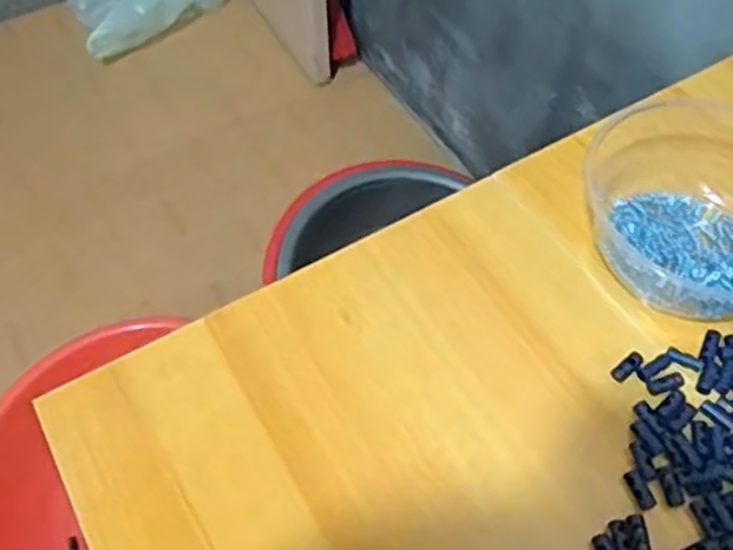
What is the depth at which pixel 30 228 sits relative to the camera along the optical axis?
1.120 metres

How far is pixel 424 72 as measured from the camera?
1.096 m

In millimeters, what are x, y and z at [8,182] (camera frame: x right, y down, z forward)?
(-543, -141, 1144)

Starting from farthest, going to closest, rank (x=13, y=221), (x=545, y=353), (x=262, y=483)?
1. (x=13, y=221)
2. (x=545, y=353)
3. (x=262, y=483)

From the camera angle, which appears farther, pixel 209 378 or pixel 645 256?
pixel 645 256

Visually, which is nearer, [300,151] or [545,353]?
[545,353]

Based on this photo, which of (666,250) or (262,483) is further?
(666,250)

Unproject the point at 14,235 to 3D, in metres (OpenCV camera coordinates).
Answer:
(-0.514, -0.059, 1.108)

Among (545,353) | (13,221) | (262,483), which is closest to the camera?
(262,483)

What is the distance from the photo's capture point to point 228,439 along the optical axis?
379 mm

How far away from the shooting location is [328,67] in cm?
116.8

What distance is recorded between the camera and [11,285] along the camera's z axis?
3.507 ft

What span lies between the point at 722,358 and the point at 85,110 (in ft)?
3.566

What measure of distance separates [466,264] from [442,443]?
10.6cm

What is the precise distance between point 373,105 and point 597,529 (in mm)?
884

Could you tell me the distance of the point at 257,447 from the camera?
37.8 cm

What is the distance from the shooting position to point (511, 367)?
1.329 ft

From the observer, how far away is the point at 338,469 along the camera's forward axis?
373 millimetres

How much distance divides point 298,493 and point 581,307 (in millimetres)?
184

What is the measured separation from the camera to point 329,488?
36.9cm

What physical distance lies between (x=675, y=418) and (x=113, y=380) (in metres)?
0.286

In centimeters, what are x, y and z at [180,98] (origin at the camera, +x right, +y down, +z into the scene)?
(-30.2, -28.6, 121.4)

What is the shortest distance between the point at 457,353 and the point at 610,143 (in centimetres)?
19.7
